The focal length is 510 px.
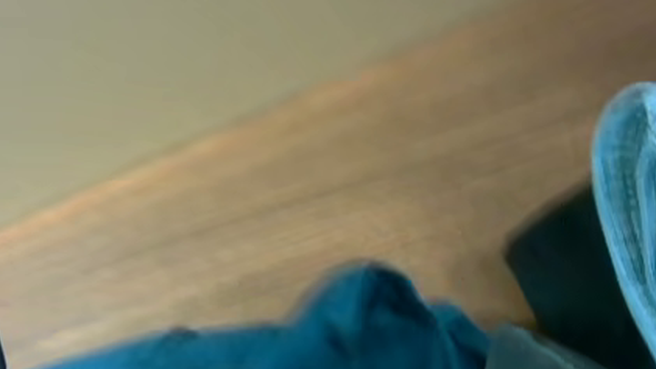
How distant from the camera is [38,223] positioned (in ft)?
1.370

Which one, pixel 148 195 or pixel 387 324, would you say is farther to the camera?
pixel 148 195

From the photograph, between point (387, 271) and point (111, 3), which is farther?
point (111, 3)

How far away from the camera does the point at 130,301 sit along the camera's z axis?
0.334 metres

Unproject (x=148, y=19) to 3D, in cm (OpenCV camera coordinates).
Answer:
(-12.2, -11.3, 32.7)

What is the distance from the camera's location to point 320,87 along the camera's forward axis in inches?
16.06

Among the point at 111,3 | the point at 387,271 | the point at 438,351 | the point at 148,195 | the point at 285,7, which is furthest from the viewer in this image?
the point at 148,195

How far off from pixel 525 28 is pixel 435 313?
227 mm

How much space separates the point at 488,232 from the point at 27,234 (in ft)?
1.216

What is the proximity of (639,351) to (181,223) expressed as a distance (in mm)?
274

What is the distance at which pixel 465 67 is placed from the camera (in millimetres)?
372

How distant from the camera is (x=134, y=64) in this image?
1.142ft

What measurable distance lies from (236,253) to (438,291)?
0.426ft

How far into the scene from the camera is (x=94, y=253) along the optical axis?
0.372 meters

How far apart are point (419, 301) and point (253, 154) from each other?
175mm

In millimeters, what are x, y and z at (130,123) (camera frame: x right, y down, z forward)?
(-158, -48, 385)

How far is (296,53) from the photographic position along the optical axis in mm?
381

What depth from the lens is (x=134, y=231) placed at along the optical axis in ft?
1.224

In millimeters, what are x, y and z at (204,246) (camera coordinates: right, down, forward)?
(-85, 43, 343)

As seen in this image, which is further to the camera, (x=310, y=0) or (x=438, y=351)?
(x=310, y=0)

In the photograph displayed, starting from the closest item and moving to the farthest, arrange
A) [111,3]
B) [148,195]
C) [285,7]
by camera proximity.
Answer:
[111,3]
[285,7]
[148,195]

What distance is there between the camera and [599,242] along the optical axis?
226 mm

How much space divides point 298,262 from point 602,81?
0.707ft
